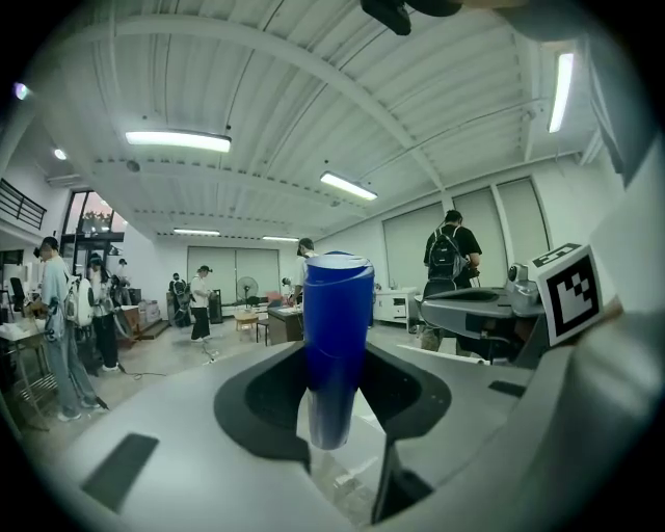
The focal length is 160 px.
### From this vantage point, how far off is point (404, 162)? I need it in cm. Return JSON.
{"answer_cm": 222.9}

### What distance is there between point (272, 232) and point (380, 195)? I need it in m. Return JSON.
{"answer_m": 3.172}

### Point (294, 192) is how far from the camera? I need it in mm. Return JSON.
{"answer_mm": 2760}

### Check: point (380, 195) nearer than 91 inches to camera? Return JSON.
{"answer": false}

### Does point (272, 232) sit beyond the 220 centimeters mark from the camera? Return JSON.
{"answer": true}

